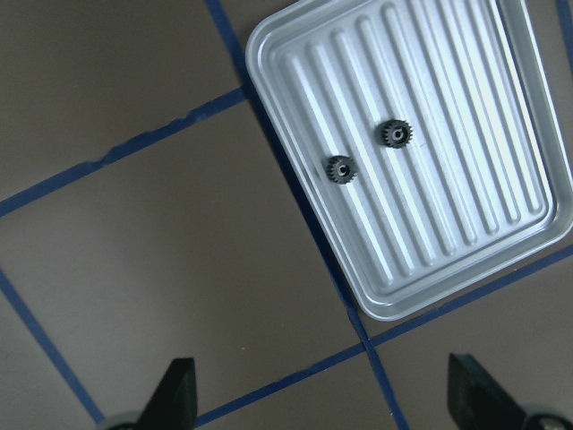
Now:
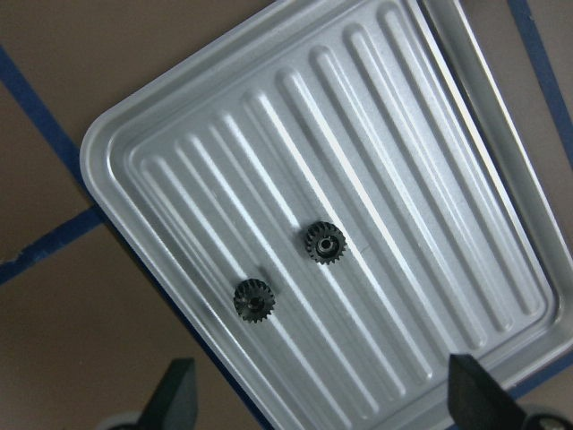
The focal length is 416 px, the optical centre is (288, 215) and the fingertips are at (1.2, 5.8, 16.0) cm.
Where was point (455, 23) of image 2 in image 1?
out of view
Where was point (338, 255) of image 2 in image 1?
[405, 143]
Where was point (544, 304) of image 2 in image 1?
[545, 207]
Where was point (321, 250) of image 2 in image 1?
[394, 138]
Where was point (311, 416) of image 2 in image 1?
[365, 267]
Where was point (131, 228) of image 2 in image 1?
[271, 105]
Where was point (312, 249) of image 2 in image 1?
[387, 136]
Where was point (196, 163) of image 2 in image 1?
[317, 64]
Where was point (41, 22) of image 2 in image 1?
out of view
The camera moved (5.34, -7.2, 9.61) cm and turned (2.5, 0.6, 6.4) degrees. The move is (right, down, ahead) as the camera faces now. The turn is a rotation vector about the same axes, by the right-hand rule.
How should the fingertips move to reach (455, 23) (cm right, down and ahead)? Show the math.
Same point in image 1: out of view, so can't triangulate
Estimated depth: about 21.1 cm
Right of the camera = (x - centre x) * depth / focal length = (455 - 288) * 21.1 / 416 = 8.5 cm
Down from the camera = (y - centre y) * depth / focal length = (23 - 215) * 21.1 / 416 = -9.7 cm
From the fingertips = (right, down, depth) - fingertips = (8.5, -9.7, 21.1) - (1.2, 5.8, 16.0) = (7.3, -15.5, 5.1) cm
Would closing now pinch that exact spot? no
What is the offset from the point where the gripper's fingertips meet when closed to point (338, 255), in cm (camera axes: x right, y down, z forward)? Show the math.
Same point in image 1: (405, 143)
Lens distortion: small
Without the rotation = (405, 143) rotated by (-2.5, -0.6, -6.4) degrees = (392, 150)
Shift in y = 150 - 255 = -105 px
Pixels from centre = 150 - 215 = -65 px
Depth = (focal length * move down - pixels from centre * move ahead) / shift = (416 * (-7.2) - (-65) * 9.61) / (-105) = (-2995.2 - (-624.65)) / (-105) = -2370.55 / (-105) = 22.6 cm
Right of the camera = (x - centre x) * depth / focal length = (338 - 288) * 22.6 / 416 = 2.7 cm
Down from the camera = (y - centre y) * depth / focal length = (255 - 215) * 22.6 / 416 = 2.2 cm
From the fingertips = (right, down, depth) - fingertips = (2.7, 2.2, 22.6) - (1.2, 5.8, 16.0) = (1.5, -3.6, 6.6) cm
Would closing now pinch that exact spot? no
